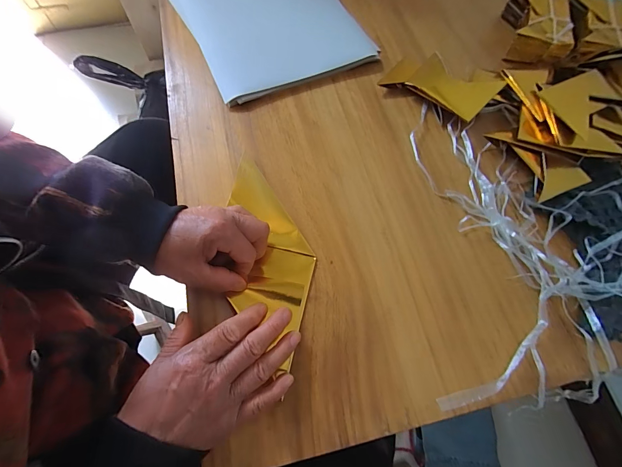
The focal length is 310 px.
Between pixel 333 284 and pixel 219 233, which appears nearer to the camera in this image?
pixel 219 233

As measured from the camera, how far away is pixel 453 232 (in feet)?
1.124

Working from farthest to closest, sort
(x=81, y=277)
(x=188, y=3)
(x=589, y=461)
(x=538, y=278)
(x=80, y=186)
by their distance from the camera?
(x=589, y=461) > (x=188, y=3) > (x=81, y=277) > (x=538, y=278) > (x=80, y=186)

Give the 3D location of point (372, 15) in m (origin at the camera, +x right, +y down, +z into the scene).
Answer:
(0.095, -0.339, 0.489)

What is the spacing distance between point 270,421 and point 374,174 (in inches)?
10.82

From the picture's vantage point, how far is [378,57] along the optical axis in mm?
435

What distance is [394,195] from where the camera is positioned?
358mm

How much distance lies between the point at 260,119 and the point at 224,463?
359 mm

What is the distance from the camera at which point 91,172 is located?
252 millimetres

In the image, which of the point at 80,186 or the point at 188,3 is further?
the point at 188,3

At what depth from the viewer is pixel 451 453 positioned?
24.47 inches

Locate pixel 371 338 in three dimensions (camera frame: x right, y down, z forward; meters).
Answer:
(0.057, 0.100, 0.299)

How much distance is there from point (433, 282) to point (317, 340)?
133 millimetres

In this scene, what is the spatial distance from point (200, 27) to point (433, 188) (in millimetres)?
442

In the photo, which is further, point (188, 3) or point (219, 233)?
point (188, 3)

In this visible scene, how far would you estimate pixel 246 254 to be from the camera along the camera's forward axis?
0.958 feet

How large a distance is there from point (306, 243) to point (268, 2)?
39.4cm

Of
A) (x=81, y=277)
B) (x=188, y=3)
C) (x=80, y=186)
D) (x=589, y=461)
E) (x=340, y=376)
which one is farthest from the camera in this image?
(x=589, y=461)

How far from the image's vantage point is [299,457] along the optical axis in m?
0.261

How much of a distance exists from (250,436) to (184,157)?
297 millimetres

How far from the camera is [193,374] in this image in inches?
9.29

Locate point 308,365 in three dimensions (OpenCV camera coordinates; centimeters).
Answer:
(-0.3, 12.1, 28.9)

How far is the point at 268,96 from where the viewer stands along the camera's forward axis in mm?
402
